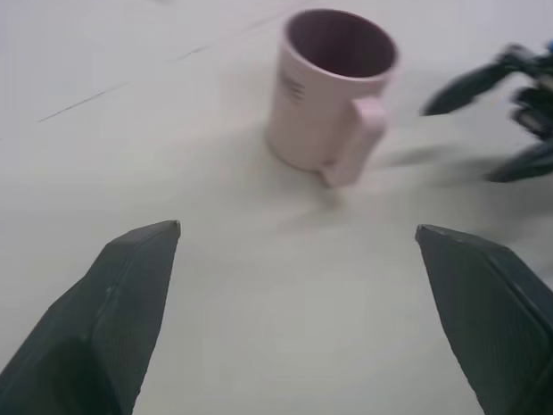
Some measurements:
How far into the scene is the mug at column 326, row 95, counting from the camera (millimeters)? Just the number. 220
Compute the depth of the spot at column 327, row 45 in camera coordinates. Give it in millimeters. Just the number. 257
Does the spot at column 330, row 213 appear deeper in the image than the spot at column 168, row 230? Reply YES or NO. YES
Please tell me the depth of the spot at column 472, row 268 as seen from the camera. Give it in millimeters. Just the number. 75
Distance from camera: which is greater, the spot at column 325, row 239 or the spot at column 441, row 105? spot at column 441, row 105
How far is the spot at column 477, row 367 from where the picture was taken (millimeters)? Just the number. 70
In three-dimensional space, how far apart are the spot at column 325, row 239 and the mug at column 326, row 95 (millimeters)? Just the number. 96
